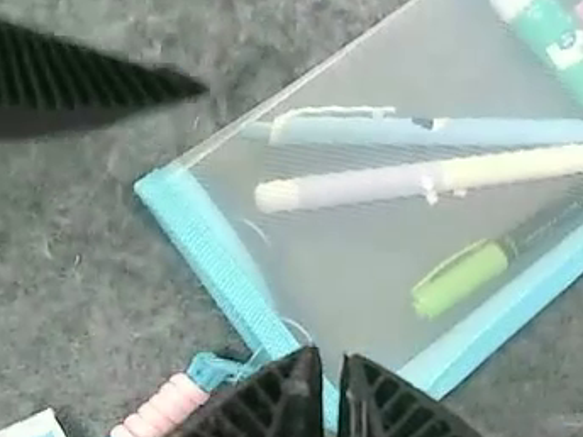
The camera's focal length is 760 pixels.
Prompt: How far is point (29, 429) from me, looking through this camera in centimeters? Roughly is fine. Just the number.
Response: 28

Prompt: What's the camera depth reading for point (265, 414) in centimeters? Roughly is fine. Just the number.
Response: 12

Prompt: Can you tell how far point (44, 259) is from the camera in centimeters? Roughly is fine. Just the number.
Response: 29

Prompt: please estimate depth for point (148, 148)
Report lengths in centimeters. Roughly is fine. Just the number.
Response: 29

